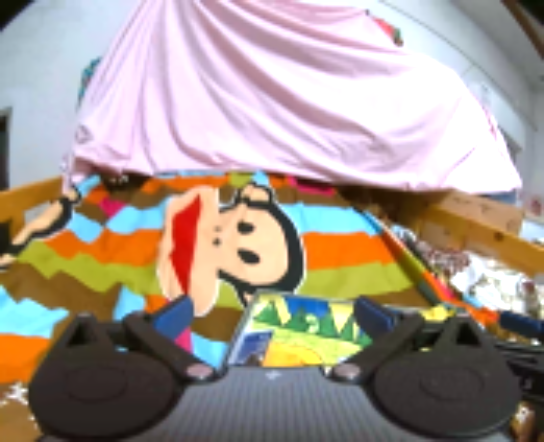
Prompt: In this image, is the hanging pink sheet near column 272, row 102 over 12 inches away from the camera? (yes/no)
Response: Yes

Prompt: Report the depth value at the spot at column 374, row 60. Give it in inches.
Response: 23.5 inches

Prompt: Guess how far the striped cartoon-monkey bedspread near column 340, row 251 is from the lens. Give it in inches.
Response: 21.0 inches

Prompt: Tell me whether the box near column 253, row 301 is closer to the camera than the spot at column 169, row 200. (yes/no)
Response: Yes

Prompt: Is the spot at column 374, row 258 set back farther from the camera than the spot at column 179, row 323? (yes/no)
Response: Yes

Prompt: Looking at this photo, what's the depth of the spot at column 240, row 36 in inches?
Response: 24.5 inches

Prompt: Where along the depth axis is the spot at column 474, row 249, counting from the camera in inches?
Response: 20.9 inches

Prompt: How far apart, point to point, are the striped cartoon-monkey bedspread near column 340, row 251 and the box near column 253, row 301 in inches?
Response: 9.2 inches

